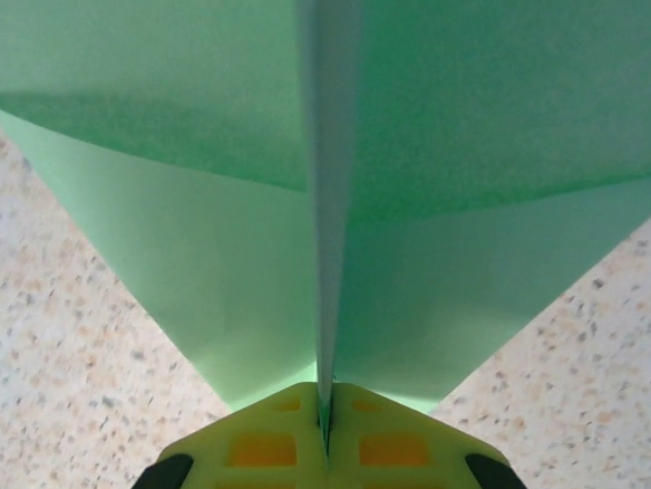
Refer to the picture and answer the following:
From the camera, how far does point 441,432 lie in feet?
0.226

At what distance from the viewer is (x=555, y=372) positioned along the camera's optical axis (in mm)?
127

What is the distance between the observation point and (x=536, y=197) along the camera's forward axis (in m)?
0.096

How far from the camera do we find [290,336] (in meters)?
0.117

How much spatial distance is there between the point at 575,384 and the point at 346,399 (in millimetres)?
85

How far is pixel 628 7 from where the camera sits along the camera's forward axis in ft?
0.284

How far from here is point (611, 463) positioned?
136mm

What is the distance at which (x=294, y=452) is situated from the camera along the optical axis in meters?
0.067

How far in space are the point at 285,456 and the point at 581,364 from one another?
9.7cm

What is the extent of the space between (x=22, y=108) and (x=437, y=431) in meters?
0.122

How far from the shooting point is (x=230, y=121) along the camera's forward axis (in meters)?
0.100

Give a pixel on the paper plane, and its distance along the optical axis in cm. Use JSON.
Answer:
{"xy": [187, 162], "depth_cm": 10.3}

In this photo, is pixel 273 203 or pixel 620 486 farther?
pixel 620 486

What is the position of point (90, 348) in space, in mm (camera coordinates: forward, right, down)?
(147, -80, 36)

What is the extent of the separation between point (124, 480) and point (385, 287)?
0.465 feet

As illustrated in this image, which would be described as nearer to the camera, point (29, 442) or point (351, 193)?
point (351, 193)

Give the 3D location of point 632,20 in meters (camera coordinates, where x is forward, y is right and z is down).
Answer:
(0.087, 0.062, -0.045)

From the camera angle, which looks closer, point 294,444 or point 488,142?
point 294,444
